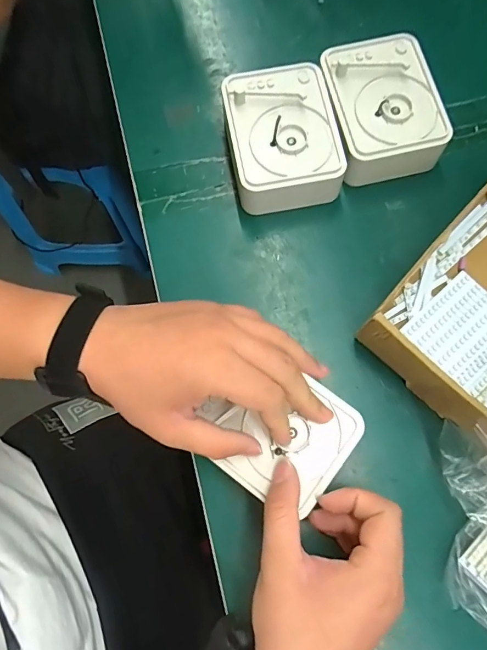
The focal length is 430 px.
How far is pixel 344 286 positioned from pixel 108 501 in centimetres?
33.1

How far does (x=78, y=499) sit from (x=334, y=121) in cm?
45.2

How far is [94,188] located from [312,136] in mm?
537

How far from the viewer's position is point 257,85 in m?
0.407

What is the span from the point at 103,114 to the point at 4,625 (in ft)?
1.800

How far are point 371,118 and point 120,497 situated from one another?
0.453 m

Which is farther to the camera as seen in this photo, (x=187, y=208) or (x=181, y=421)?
(x=187, y=208)

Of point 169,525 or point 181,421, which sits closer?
point 181,421

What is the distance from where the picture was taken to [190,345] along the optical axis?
0.889 feet

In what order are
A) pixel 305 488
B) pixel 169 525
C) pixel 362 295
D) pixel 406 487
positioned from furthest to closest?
pixel 169 525 → pixel 362 295 → pixel 406 487 → pixel 305 488

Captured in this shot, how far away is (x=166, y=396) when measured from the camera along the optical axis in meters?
0.269

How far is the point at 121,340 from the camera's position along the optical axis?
0.284 meters

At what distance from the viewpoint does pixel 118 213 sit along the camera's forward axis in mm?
890

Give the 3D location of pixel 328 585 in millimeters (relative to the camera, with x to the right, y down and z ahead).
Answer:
(52, 160, 257)

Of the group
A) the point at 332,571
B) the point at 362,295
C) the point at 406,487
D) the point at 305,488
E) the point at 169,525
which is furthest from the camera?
the point at 169,525

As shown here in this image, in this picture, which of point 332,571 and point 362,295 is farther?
point 362,295

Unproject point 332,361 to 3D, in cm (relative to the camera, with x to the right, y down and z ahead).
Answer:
(8.0, 3.3, 38.5)

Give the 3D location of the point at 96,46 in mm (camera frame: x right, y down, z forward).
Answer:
(-188, -356, 574)

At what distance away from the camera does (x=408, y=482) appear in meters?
0.352

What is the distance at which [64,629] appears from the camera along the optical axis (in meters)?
0.324

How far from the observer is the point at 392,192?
1.401 feet

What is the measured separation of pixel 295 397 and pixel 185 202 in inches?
9.27

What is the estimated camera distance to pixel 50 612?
328 millimetres
